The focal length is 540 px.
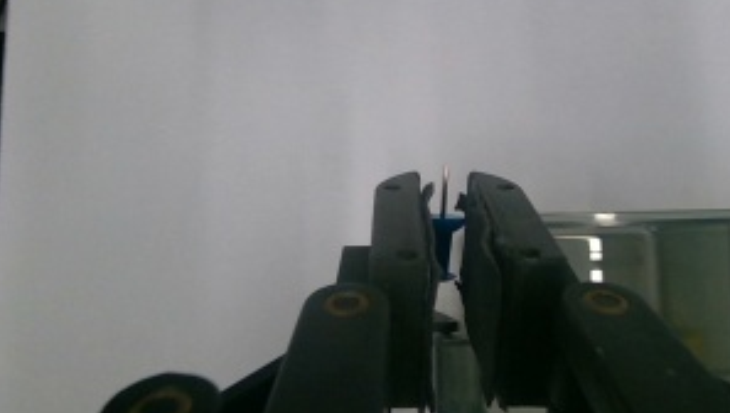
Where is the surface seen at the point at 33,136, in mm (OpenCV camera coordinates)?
(-106, -23, 176)

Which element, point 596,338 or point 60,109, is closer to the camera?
point 596,338

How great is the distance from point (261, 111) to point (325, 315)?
0.119m

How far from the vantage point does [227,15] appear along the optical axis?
17.6cm

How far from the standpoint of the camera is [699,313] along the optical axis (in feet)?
0.543

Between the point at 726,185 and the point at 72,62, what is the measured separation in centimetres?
21.8

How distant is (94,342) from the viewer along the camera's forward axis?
172 mm

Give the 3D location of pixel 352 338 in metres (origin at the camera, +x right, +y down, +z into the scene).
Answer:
(-0.001, 0.015, 0.063)

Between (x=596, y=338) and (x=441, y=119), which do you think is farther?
(x=441, y=119)

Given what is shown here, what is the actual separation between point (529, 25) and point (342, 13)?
63 mm

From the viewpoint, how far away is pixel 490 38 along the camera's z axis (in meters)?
0.173

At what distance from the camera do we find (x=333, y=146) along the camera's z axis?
17.3 centimetres

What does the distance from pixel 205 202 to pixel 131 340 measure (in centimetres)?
4.8

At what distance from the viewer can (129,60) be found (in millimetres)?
176

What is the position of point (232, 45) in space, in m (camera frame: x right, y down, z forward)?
(-0.043, -0.053, 0.176)

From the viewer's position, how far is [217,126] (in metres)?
0.174

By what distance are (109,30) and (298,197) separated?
0.083m

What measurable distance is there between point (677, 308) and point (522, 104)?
82mm

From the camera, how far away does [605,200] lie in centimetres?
17.0

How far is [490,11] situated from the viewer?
0.570 feet
